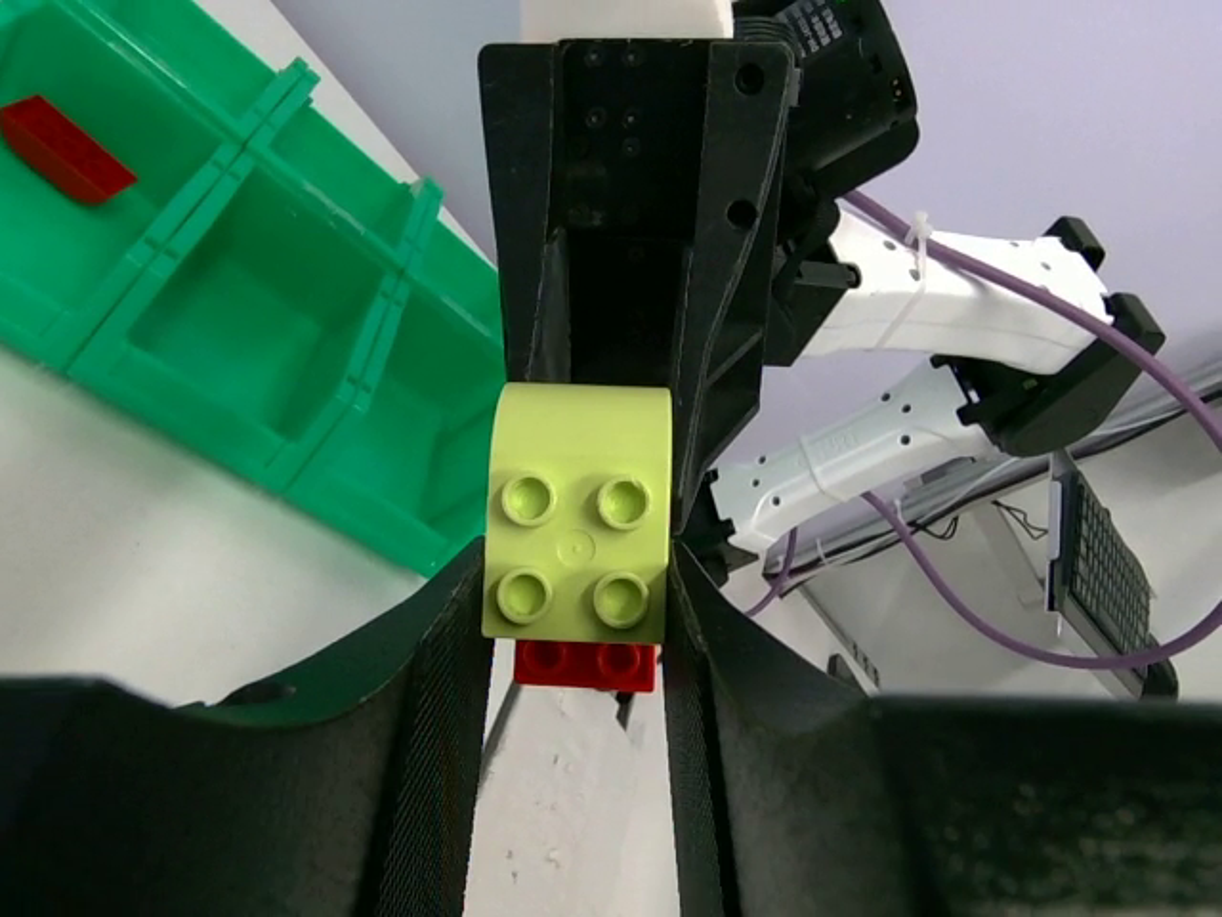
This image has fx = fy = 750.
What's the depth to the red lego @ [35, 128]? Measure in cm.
41.3cm
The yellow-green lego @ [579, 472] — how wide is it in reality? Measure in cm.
3.1cm
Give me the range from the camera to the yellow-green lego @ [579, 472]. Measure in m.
0.130m
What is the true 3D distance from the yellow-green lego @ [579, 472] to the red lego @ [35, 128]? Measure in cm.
46.3cm
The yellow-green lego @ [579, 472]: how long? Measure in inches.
1.8in
